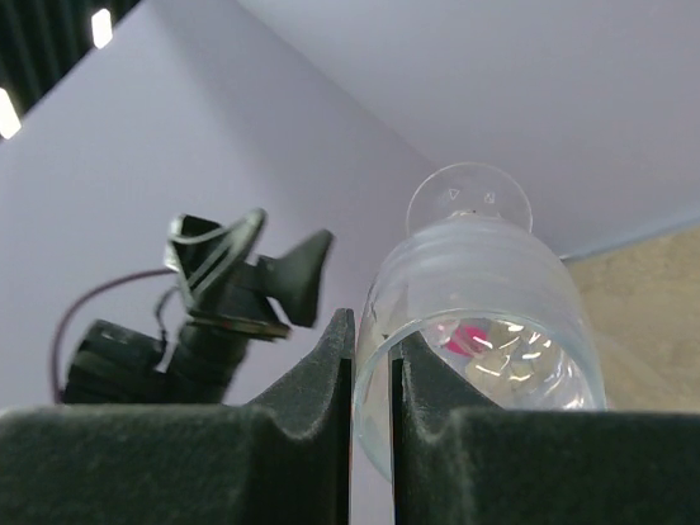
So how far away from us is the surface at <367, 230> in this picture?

92.9cm

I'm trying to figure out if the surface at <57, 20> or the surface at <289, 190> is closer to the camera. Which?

the surface at <289, 190>

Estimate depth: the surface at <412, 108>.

92.1cm

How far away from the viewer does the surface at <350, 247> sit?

91.0cm

